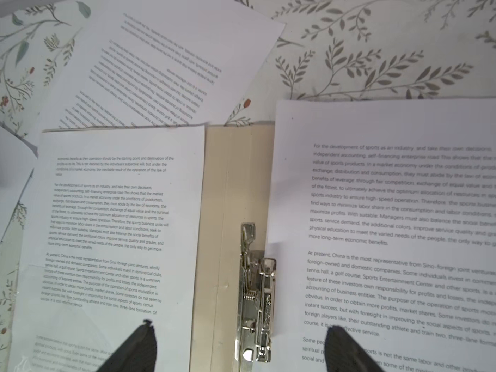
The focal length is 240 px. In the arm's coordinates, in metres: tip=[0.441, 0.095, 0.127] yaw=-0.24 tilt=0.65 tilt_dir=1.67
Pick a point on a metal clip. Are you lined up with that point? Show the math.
Metal clip: at (255, 292)
Going straight down, the gripper lands at: (267, 293)
Offset right in the picture ≈ -0.013 m
Offset up in the picture ≈ -0.002 m
Picture right, in the arm's axes = (cos(yaw), sin(yaw)) = (cos(-0.24), sin(-0.24)) = (0.971, -0.238)
Picture up, in the arm's axes = (-sin(yaw), cos(yaw)) = (0.238, 0.971)
Move = offset right × picture right + offset up × picture up = -0.013 × (0.971, -0.238) + (-0.002) × (0.238, 0.971) = (-0.013, 0.001) m
New position = tip + move = (0.441, 0.095) + (-0.013, 0.001) = (0.428, 0.096) m
Length of the move = √((-0.013)² + 0.001²) = 0.013 m
Lined up (within 0.02 m)? 0.013 < 0.02, so yes
